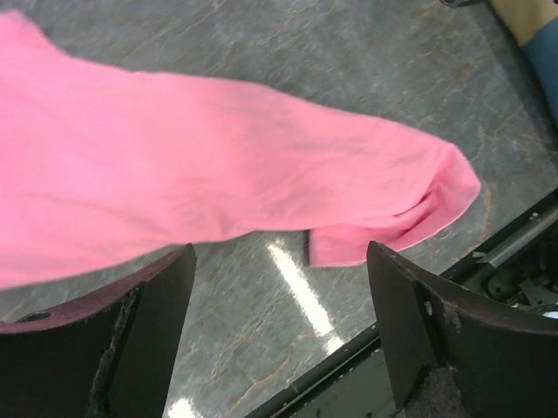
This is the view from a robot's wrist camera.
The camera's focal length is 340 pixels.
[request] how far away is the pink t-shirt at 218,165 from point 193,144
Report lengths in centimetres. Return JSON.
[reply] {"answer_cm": 2.9}
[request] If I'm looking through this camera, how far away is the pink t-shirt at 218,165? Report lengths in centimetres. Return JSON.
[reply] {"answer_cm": 31.6}
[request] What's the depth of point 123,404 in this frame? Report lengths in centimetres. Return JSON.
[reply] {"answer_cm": 8.4}
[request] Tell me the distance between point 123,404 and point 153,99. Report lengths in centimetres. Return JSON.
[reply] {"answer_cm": 28.1}
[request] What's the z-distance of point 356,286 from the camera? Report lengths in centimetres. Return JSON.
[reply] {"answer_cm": 34.6}
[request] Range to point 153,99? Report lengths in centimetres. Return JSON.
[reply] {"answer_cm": 30.9}
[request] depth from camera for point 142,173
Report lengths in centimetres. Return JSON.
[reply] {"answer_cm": 30.5}
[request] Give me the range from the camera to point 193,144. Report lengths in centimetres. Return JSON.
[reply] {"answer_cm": 31.4}
